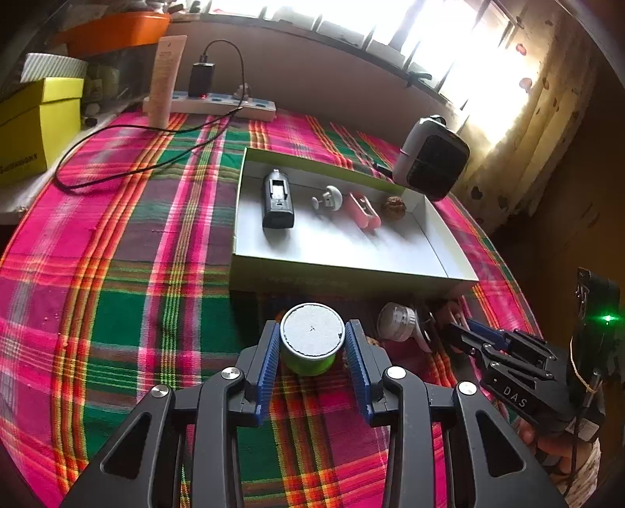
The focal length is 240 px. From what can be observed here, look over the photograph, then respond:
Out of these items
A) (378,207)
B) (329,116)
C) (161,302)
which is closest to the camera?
(161,302)

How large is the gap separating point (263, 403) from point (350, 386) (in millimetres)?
86

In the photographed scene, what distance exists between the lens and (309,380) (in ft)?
0.444

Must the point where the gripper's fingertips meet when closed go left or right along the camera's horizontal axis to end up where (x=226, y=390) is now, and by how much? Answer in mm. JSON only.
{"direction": "left", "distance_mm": 28}

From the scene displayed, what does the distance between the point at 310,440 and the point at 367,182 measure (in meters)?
0.265

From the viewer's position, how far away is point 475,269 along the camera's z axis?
0.994 ft

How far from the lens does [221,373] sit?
0.251ft

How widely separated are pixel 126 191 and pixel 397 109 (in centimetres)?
70.3

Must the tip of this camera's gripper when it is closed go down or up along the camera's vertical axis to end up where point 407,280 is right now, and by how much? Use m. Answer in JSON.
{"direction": "up", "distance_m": 0.023}

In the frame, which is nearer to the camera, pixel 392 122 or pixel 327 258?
pixel 327 258

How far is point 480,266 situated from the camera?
0.319 m

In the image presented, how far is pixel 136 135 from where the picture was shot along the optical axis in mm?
233

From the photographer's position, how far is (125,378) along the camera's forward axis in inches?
3.69

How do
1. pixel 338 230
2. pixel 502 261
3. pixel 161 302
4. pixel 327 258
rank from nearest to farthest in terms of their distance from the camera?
1. pixel 161 302
2. pixel 327 258
3. pixel 338 230
4. pixel 502 261

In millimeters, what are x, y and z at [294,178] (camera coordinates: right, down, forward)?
(-20, -95, 250)

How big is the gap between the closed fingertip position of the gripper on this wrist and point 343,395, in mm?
51

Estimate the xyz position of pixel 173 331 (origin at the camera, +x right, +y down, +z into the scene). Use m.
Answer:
(-0.083, 0.039, 0.123)

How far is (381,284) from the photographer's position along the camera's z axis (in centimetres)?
17.4

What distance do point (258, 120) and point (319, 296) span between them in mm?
361

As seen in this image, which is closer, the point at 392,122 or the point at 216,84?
the point at 216,84

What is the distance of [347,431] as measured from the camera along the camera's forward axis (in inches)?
4.72

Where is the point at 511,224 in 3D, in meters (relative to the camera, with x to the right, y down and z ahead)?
(0.919, -0.189, 0.821)

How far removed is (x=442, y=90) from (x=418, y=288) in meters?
0.765

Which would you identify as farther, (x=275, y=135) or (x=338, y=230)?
(x=275, y=135)

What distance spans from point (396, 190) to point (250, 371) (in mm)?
280

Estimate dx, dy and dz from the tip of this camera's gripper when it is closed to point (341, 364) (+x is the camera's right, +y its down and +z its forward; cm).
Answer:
(2.0, 3.0, 1.8)

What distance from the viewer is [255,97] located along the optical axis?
484 mm
